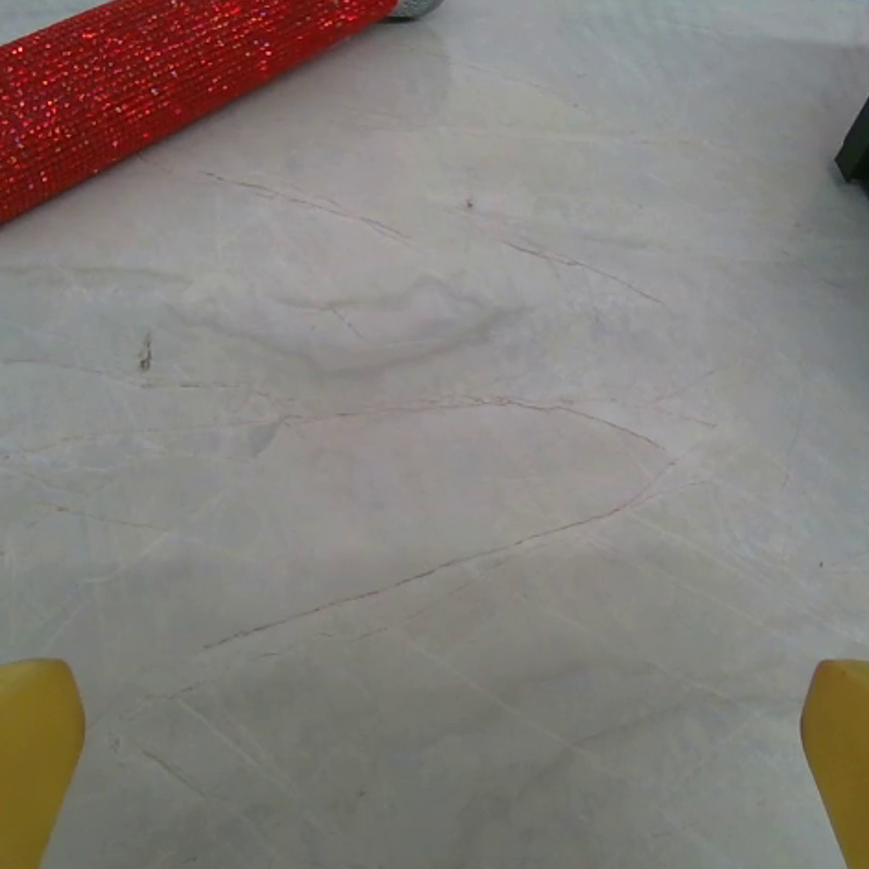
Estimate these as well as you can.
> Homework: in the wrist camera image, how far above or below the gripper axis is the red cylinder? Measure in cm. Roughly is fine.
up by 6
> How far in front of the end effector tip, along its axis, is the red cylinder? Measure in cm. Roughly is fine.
14
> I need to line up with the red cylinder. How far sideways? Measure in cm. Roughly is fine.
left by 12
